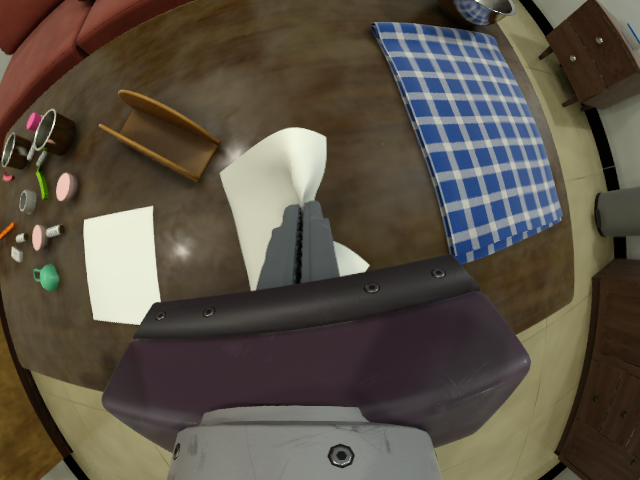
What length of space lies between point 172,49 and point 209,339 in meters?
0.402

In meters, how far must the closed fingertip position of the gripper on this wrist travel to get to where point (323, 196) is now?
0.071

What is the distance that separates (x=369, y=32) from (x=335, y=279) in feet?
1.135

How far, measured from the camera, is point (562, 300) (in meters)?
0.257

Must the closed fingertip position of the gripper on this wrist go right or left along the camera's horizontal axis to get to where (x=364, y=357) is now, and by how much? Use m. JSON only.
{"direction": "right", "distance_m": 0.021}

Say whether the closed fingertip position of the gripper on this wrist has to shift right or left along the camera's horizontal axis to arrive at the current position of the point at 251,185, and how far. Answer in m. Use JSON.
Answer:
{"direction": "left", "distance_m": 0.051}

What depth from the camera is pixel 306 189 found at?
17.5 centimetres

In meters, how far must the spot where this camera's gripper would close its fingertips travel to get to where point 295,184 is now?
0.026

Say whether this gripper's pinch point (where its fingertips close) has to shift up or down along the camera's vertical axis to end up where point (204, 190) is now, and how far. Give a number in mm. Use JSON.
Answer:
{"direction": "up", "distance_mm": 37}

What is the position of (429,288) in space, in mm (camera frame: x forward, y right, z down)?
(63, 30, 13)

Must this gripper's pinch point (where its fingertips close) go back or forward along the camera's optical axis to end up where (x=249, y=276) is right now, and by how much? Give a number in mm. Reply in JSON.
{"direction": "forward", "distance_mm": 60}

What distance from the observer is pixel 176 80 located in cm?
24.5

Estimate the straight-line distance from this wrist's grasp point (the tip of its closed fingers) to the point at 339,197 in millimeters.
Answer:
76

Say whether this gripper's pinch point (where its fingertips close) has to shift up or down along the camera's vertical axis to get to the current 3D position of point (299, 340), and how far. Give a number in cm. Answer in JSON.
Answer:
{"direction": "down", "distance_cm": 4.0}

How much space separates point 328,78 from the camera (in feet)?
0.819

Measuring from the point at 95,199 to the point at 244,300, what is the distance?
1.106ft

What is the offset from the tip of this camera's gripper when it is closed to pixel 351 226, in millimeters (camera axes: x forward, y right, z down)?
(65, 43, 3)

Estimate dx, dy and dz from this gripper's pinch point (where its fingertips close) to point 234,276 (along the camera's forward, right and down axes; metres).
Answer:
(0.062, -0.077, 0.054)

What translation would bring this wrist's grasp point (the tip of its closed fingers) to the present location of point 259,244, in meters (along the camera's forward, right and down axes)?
(0.045, -0.045, 0.021)

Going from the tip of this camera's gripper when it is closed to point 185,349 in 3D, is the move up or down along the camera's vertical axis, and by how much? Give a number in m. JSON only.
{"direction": "down", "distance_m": 0.046}
